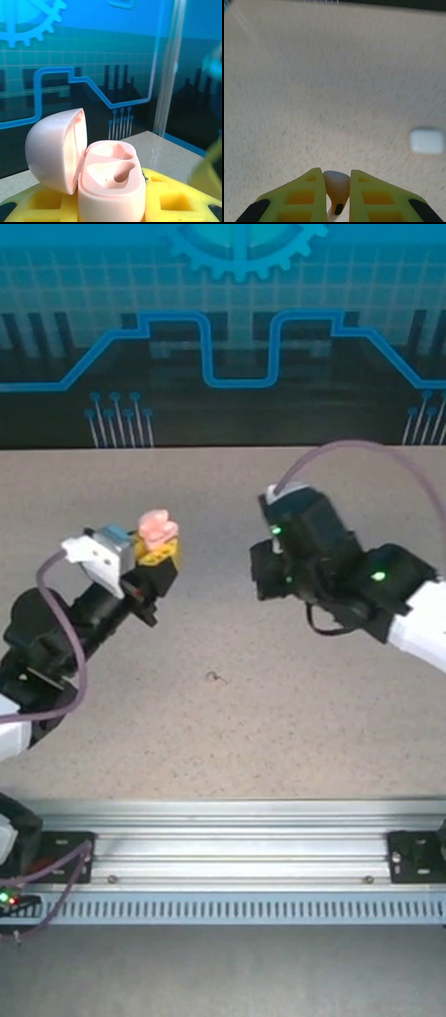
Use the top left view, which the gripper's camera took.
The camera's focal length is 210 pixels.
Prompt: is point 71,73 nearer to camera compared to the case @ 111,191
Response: No.

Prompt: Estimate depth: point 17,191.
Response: 51.4 cm.

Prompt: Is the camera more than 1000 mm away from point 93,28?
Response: No.

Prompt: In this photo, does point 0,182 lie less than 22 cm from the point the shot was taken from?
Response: No.

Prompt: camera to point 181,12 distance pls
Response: 77.2 cm.

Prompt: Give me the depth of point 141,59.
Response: 76.9 cm.

